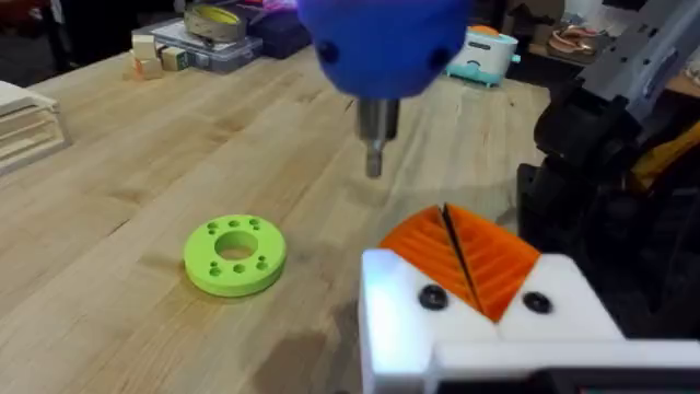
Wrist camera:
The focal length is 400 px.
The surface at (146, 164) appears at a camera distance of 46.3 centimeters.
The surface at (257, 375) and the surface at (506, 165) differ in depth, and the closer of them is the surface at (257, 375).
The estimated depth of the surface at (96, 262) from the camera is 34.5 centimeters.
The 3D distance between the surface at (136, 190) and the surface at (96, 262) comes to 10.2 centimeters.
